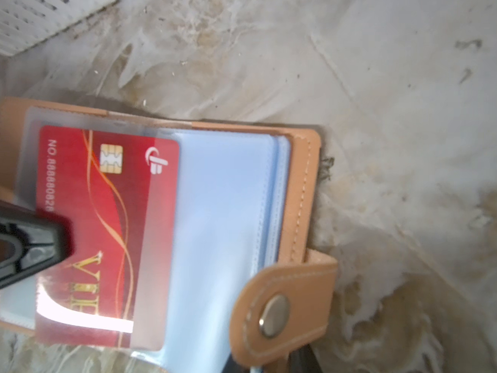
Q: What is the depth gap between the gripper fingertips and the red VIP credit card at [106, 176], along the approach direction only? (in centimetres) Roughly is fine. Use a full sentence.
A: Looking down the gripper's axis, the fingertips are behind the red VIP credit card at [106, 176] by 4 centimetres.
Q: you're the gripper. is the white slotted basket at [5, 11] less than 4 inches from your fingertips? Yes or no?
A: no
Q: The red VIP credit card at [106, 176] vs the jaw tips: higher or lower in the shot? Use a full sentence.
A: In the shot, the red VIP credit card at [106, 176] appears higher than the jaw tips.
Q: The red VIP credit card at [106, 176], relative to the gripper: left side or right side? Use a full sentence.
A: To reach the red VIP credit card at [106, 176], the hand has to go left.
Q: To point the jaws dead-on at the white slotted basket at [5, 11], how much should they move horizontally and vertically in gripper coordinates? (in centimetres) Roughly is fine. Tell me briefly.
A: It's 13 centimetres left and 11 centimetres up.
